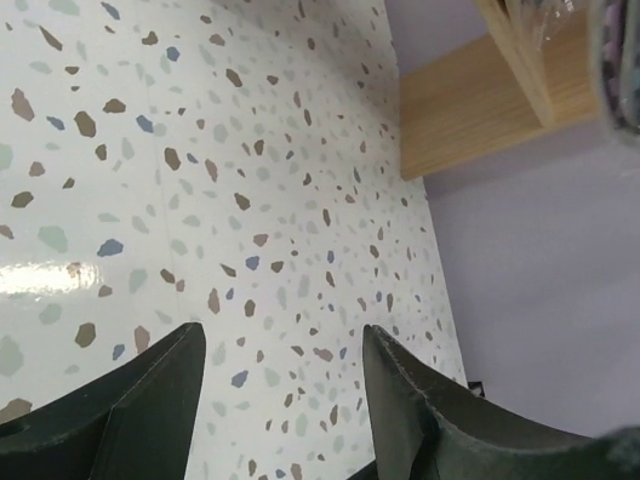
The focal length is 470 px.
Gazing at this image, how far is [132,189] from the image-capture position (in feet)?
1.122

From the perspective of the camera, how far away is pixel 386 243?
0.628 metres

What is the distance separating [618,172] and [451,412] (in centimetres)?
69.8

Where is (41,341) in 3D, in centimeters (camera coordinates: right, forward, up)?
(-16.3, 26.8, -5.9)

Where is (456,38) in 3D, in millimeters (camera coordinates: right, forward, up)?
(217, 767, 321)

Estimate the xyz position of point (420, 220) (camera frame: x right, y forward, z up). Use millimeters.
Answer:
(153, 733, 30)

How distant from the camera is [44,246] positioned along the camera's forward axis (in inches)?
11.12

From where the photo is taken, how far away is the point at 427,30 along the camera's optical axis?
0.798m

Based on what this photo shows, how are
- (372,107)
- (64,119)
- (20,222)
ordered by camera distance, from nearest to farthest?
(20,222) → (64,119) → (372,107)

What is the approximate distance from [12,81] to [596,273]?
2.309 feet

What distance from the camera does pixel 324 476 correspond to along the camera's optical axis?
42.9 cm

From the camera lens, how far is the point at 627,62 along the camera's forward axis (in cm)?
33.0

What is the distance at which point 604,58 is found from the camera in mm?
338

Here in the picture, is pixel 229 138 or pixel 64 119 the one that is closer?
pixel 64 119

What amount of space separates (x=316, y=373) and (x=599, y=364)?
0.447m

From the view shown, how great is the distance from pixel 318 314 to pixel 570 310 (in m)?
0.417

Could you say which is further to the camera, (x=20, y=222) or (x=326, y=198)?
(x=326, y=198)

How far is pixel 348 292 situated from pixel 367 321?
0.047m

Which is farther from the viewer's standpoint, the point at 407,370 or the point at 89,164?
the point at 89,164

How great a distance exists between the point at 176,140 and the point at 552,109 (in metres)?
0.461

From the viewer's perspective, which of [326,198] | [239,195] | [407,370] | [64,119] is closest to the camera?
[407,370]

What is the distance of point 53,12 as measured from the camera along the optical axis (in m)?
0.326

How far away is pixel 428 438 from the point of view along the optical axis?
0.075 meters
